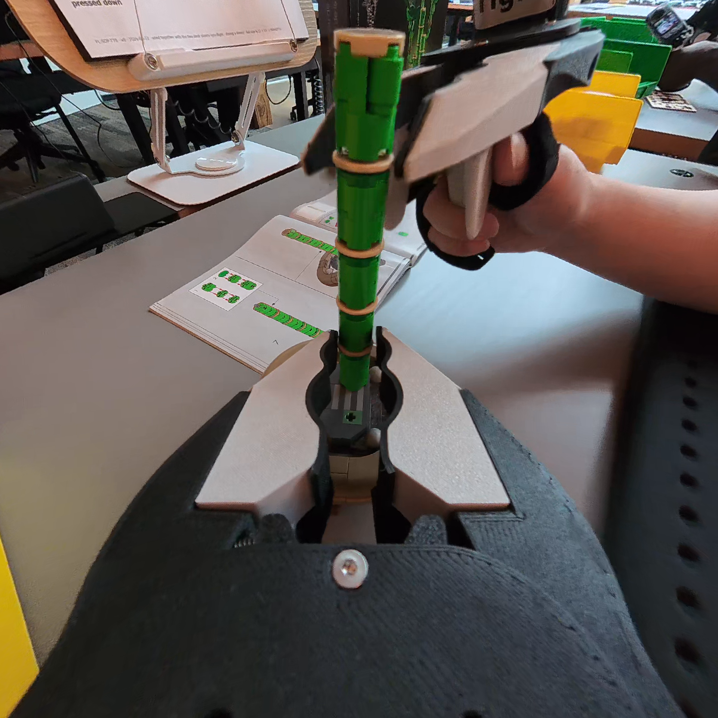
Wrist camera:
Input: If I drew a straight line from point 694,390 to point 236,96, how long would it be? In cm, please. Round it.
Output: Approximately 265 centimetres
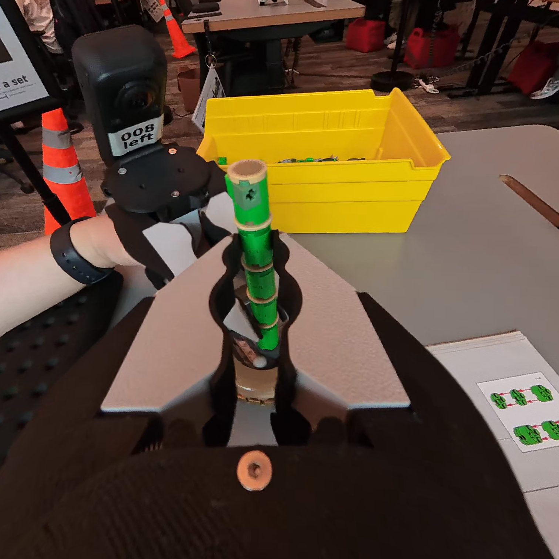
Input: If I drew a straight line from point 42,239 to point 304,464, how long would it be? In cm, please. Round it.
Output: Approximately 32 centimetres
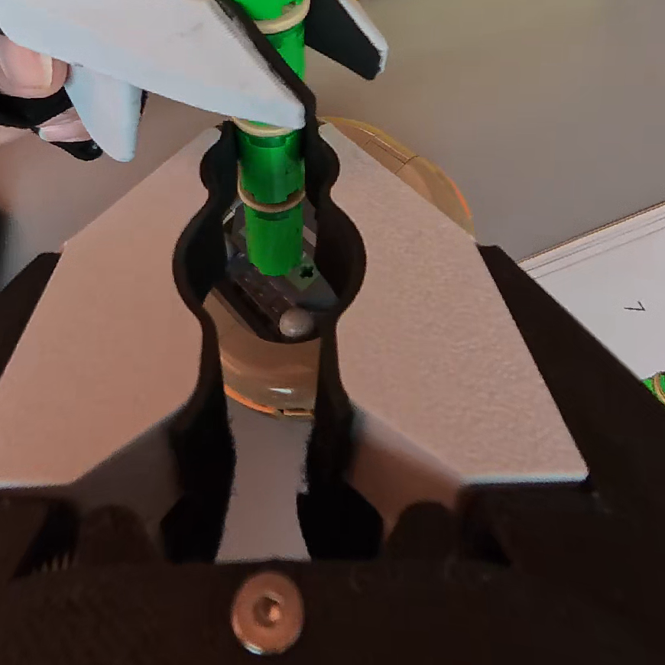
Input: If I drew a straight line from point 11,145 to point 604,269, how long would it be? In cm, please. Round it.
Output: Approximately 30 centimetres
